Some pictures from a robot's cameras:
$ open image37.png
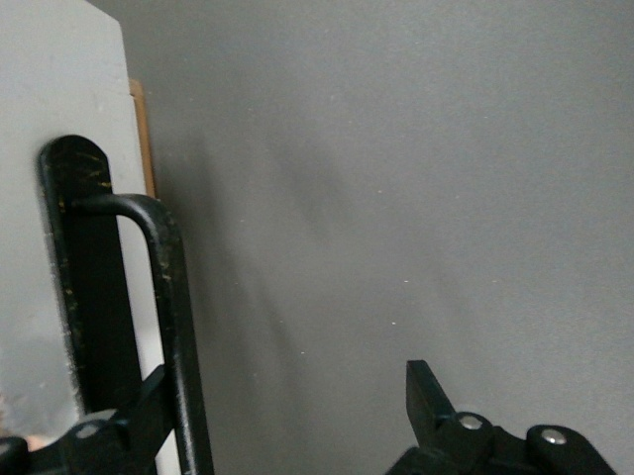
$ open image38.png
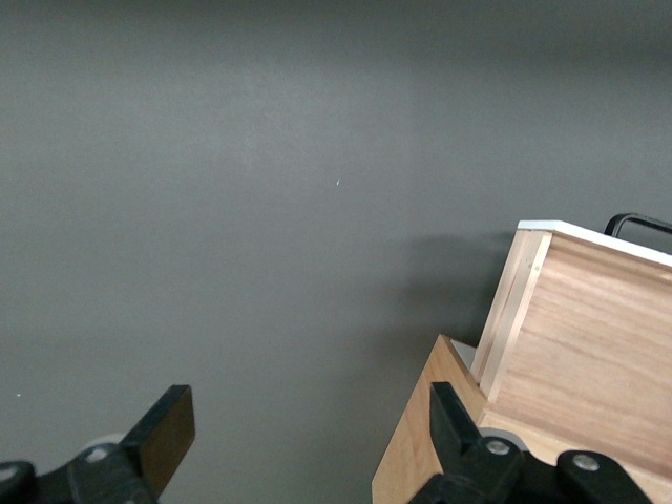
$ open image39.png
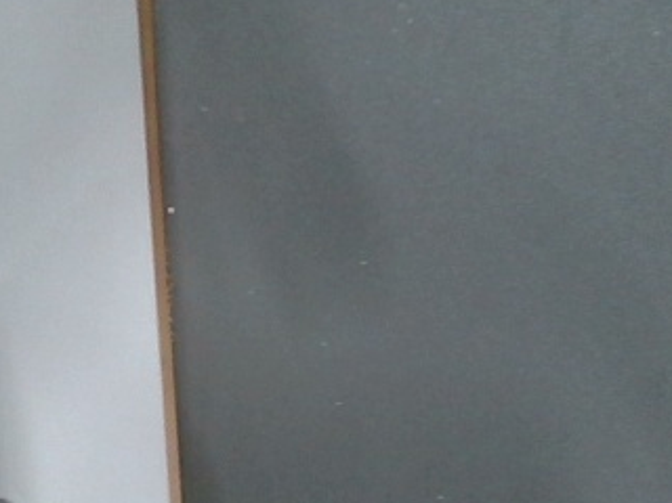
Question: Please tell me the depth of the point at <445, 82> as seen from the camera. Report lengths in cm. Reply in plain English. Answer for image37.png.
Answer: The range from the camera to the point at <445, 82> is 25 cm.

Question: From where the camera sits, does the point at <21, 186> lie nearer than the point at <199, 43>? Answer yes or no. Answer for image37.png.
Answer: Yes

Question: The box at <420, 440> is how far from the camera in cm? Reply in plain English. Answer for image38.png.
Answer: The box at <420, 440> appears at a camera distance of 50 cm.

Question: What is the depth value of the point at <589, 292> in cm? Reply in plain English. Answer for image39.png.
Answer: The distance from the camera to the point at <589, 292> is 26 cm.

